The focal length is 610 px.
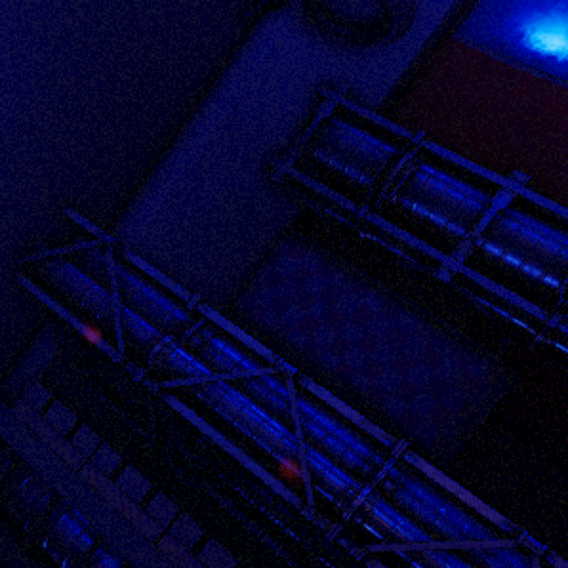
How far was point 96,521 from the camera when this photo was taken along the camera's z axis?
12904 mm

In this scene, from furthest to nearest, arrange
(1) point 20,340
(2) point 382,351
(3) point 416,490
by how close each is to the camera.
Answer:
1. (2) point 382,351
2. (1) point 20,340
3. (3) point 416,490

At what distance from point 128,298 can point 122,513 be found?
16.5 ft

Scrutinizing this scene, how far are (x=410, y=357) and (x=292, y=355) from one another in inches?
119

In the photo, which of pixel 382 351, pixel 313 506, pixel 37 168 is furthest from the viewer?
pixel 382 351

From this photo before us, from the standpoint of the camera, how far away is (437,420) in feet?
52.2

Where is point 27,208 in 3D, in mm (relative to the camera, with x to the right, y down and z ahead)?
(-5703, -1639, 13259)

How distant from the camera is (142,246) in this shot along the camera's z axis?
1606cm

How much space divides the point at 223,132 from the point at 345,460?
9.07m

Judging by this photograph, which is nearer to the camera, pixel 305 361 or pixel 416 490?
pixel 416 490

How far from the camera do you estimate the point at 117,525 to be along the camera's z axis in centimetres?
1280

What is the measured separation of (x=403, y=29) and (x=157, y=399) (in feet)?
31.7

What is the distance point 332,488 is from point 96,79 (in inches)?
380

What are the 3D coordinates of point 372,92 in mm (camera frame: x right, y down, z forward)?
(2212, -4999, 18564)

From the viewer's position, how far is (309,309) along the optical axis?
56.6 ft

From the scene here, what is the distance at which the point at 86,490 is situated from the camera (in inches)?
519

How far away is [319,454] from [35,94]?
349 inches

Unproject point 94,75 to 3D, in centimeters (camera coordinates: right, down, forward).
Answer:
(-402, -424, 1317)

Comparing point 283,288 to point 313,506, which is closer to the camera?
point 313,506

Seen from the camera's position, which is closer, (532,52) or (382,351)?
(382,351)

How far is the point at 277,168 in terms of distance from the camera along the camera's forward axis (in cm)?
1714

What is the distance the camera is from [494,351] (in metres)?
17.7

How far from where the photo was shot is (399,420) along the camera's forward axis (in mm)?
15946
